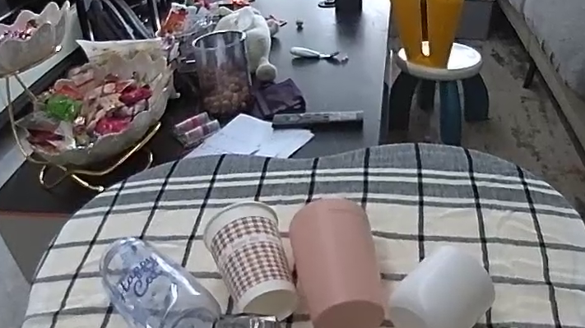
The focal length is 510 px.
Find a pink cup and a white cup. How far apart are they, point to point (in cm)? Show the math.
Pink cup: at (339, 279), depth: about 38.9 cm
White cup: at (439, 302), depth: about 36.7 cm
Difference across the image: about 7.6 cm
Depth difference = 38.9 - 36.7 = 2.2 cm
Total distance = sqrt(difference across the image^2 + depth difference^2) = sqrt(7.6^2 + 2.2^2) = 7.9 cm
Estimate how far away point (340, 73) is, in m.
1.04
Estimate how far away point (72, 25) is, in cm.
201.7
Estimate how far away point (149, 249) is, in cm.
41.1
